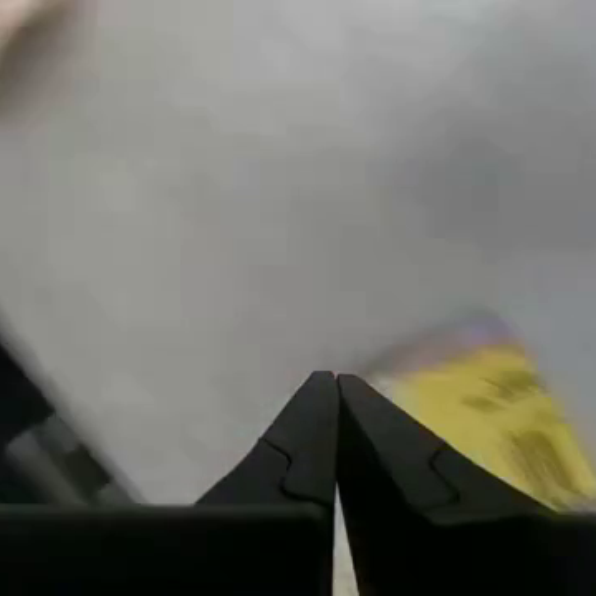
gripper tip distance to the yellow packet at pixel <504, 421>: 0.078 m
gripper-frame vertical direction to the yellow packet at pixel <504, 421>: down
